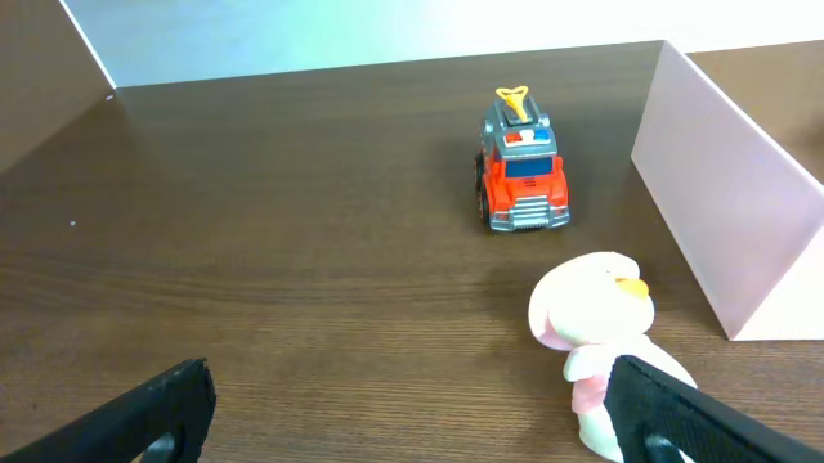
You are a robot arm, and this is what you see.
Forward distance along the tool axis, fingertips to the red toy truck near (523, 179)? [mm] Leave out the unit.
208

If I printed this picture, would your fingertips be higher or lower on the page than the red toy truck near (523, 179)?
lower

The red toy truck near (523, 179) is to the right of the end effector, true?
yes

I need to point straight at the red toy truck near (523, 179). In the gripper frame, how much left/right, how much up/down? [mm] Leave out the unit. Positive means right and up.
(77, -23)

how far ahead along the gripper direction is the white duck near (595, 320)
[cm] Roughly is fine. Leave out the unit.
10

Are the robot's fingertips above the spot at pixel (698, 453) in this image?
yes

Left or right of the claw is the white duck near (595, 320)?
right

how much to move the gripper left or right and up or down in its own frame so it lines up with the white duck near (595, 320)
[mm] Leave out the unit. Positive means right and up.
(92, -61)

